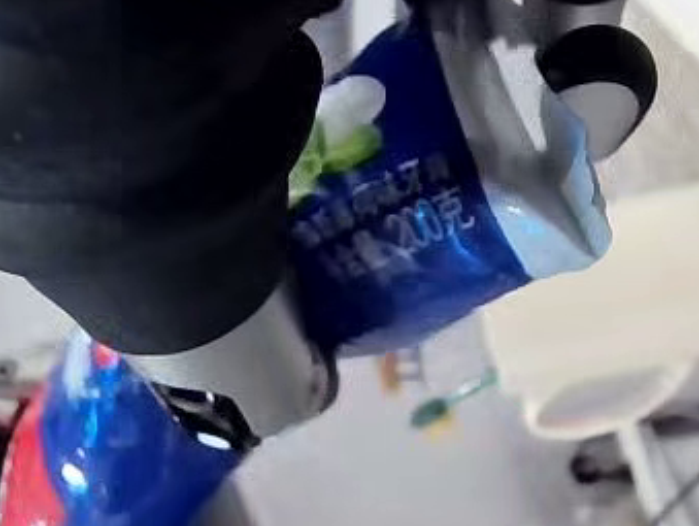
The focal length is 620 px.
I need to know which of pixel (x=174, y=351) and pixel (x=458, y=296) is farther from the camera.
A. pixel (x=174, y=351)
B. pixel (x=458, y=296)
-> B. pixel (x=458, y=296)
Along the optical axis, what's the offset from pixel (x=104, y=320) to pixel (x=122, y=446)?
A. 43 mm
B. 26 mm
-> A. 43 mm
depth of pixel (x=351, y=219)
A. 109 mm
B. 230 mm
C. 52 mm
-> A. 109 mm
